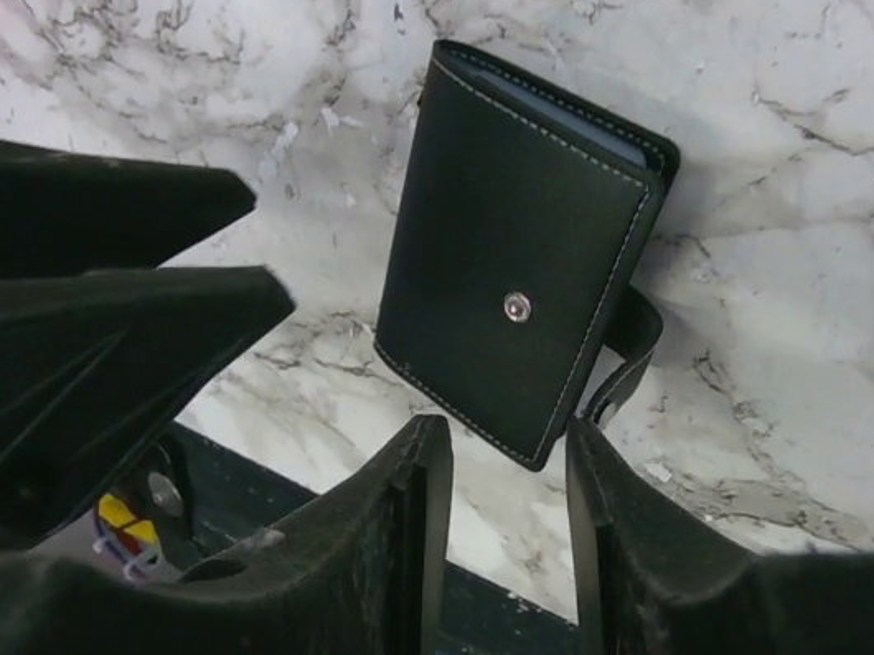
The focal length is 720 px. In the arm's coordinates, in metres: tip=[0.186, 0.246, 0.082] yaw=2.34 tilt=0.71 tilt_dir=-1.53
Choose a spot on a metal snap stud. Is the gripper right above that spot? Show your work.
Metal snap stud: pixel (515, 302)
Where the gripper would land: (635, 331)
Gap right in the image: about -0.033 m
Gap up in the image: about 0.005 m
Image right, in the arm's axes = (cos(yaw), sin(yaw)) = (cos(2.34), sin(2.34)) = (-0.696, 0.718)
Image up, in the arm's axes = (-sin(yaw), cos(yaw)) = (-0.718, -0.696)
Move = gap right * image right + gap up * image up = -0.033 * (-0.696, 0.718) + 0.005 * (-0.718, -0.696) = (0.019, -0.027) m
New position = tip + move = (0.186, 0.246) + (0.019, -0.027) = (0.205, 0.219) m
Length of the move = sqrt(0.019^2 + (-0.027)^2) = 0.033 m
Lined up (within 0.02 m)? 0.033 >= 0.02, so no
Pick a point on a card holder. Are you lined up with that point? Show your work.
Card holder: pixel (540, 179)
Where the gripper would land: (635, 331)
Gap right in the image: about -0.023 m
Gap up in the image: about 0.041 m
Image right, in the arm's axes = (cos(yaw), sin(yaw)) = (cos(2.34), sin(2.34)) = (-0.696, 0.718)
Image up, in the arm's axes = (-sin(yaw), cos(yaw)) = (-0.718, -0.696)
Move = gap right * image right + gap up * image up = -0.023 * (-0.696, 0.718) + 0.041 * (-0.718, -0.696) = (-0.013, -0.045) m
New position = tip + move = (0.186, 0.246) + (-0.013, -0.045) = (0.173, 0.201) m
Length of the move = sqrt((-0.013)^2 + (-0.045)^2) = 0.047 m
Lined up (within 0.02 m)? 0.047 >= 0.02, so no
